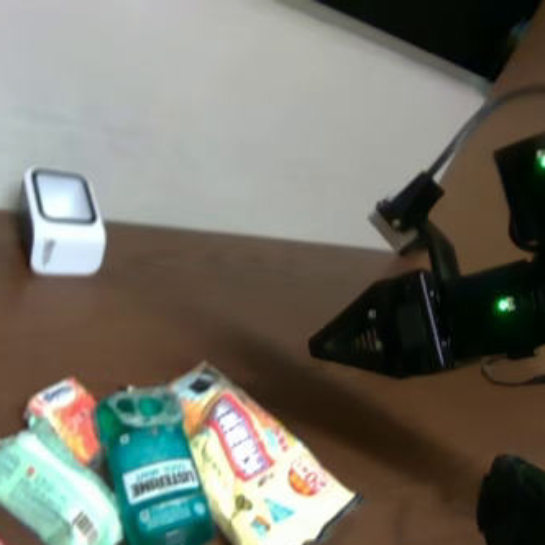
how far ahead along the gripper direction is the packet located at <278, 499>
A. 24.9 cm B. 36.5 cm
A

Depth reading at the teal pack located at <161, 499>?
A. 39.7 cm B. 76.7 cm
A

Give the up/down error between the gripper's forward axis and the packet located at <278, 499>, measured in the wrist camera view.
A. up by 27.1 cm B. down by 27.1 cm
B

